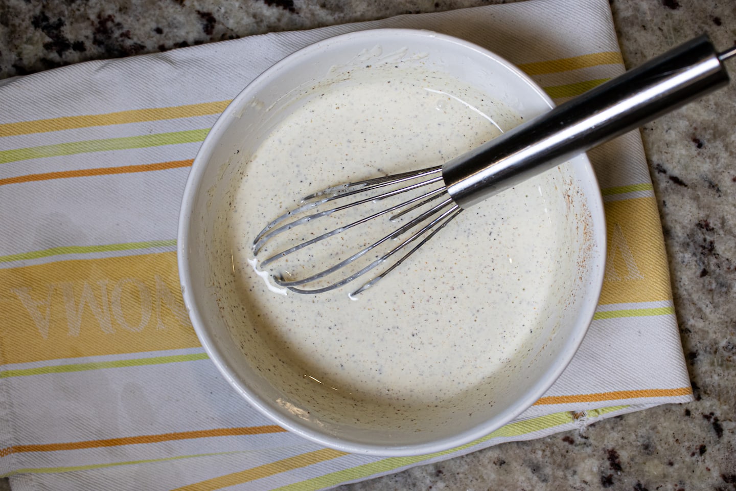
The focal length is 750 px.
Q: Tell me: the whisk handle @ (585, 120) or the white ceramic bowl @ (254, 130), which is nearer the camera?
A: whisk handle
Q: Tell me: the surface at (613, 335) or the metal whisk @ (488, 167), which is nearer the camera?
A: metal whisk @ (488, 167)
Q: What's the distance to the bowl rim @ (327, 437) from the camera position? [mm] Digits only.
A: 335
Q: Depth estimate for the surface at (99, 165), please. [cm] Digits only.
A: 38.4
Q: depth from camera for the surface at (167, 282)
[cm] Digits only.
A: 38.4
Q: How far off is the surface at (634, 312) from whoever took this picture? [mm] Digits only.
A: 376
